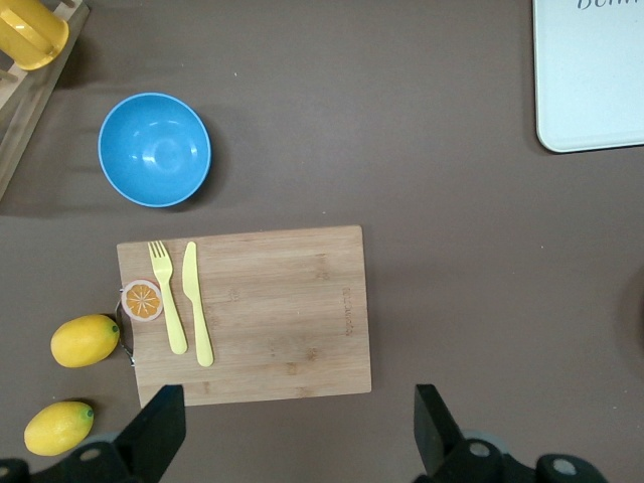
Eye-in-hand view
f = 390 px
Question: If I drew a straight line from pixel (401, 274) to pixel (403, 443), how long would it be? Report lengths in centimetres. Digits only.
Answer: 25.5

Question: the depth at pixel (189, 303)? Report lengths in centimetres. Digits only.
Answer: 53.0

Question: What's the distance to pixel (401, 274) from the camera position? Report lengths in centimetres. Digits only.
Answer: 54.2

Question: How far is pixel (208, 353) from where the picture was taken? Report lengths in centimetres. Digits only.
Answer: 53.8

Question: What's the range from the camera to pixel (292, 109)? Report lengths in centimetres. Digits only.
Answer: 51.2

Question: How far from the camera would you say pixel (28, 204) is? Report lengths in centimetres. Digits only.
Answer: 52.4

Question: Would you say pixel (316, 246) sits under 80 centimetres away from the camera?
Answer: yes

